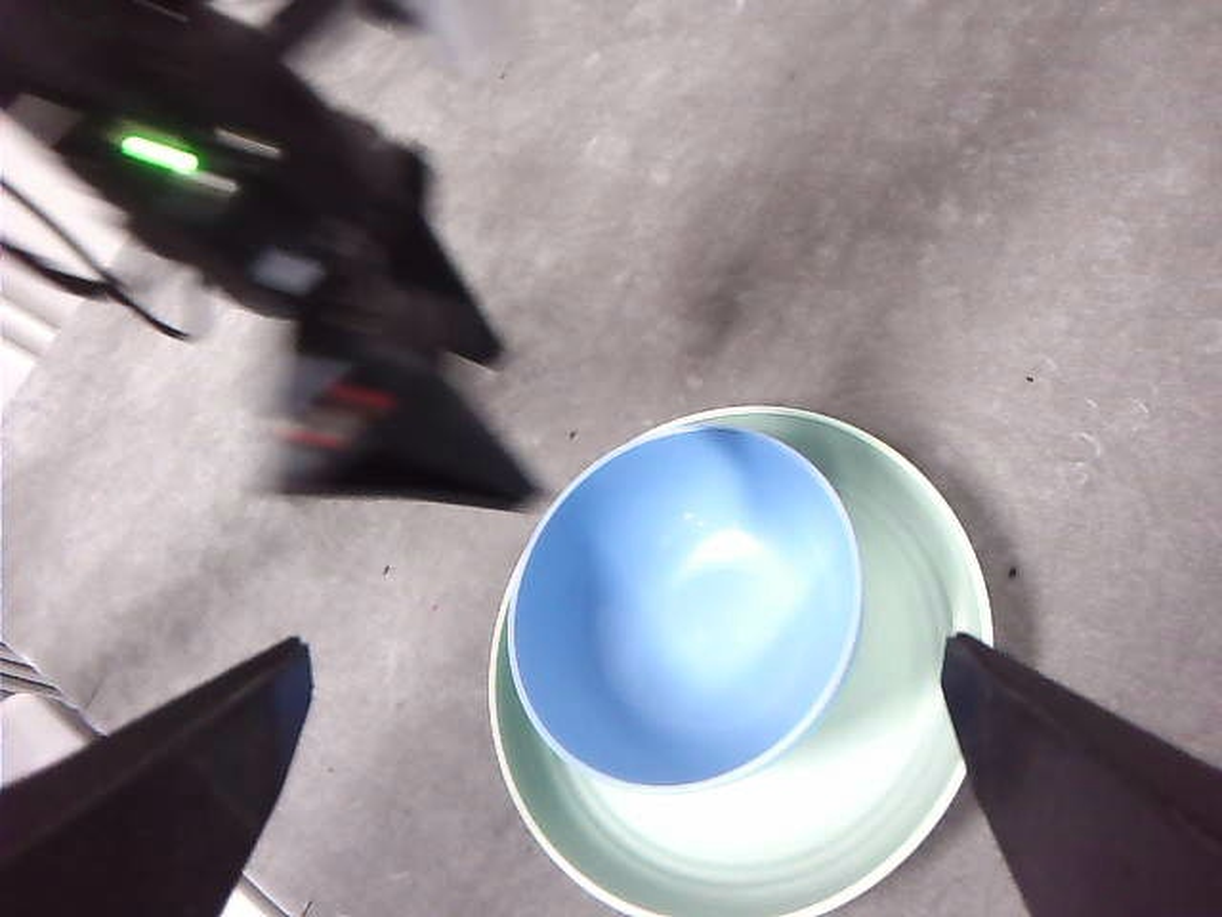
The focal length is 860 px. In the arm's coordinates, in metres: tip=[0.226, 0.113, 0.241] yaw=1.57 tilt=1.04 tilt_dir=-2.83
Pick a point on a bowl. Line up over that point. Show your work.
Bowl: at (678, 600)
Going straight down, the gripper lands at: (934, 879)
Offset right in the image ≈ -0.081 m
Offset up in the image ≈ 0.110 m
Image right, in the arm's axes = (cos(yaw), sin(yaw)) = (cos(1.57), sin(1.57)) = (0.001, 1.000)
Image up, in the arm's axes = (-sin(yaw), cos(yaw)) = (-1.000, 0.001)
Move = offset right × image right + offset up × image up = -0.081 × (0.001, 1.000) + 0.110 × (-1.000, 0.001) = (-0.110, -0.081) m
Target = tip + move = (0.226, 0.113) + (-0.110, -0.081) = (0.116, 0.032) m
Length of the move = √((-0.110)² + (-0.081)²) = 0.137 m
Lined up before the move (within 0.02 m)? 0.137 ≥ 0.02, so no
